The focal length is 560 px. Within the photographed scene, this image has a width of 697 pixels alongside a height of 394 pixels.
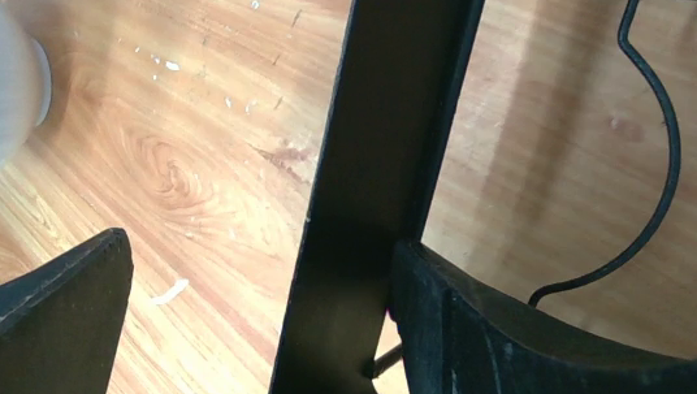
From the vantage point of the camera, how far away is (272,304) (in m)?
0.224

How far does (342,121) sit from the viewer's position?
0.119 m

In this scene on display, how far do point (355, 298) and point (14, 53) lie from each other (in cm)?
22.0

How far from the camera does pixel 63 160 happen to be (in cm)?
29.8

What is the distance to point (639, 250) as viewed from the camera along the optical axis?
0.497ft

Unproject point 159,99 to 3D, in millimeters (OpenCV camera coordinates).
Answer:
(-87, -45, 246)

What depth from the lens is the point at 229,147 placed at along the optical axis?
0.226 meters

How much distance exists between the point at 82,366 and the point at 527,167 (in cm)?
12.5

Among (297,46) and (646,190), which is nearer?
(646,190)

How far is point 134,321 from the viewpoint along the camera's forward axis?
10.99 inches

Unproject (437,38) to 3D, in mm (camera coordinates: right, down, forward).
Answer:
(19, -35, 125)

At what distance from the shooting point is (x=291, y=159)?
209 mm

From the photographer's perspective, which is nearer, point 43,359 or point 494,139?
point 43,359

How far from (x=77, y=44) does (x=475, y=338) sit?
269mm

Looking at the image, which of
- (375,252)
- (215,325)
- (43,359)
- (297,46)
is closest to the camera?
(43,359)

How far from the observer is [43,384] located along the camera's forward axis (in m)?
0.092

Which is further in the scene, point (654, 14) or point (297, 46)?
point (297, 46)

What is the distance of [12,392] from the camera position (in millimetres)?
81

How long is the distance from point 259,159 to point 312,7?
0.061m

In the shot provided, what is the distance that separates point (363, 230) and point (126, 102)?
0.579 feet

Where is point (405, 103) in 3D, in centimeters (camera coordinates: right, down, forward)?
(1.2, -2.1, 12.7)

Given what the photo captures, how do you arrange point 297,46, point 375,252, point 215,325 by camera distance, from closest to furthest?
point 375,252 < point 297,46 < point 215,325

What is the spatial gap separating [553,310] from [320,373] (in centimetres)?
6.9
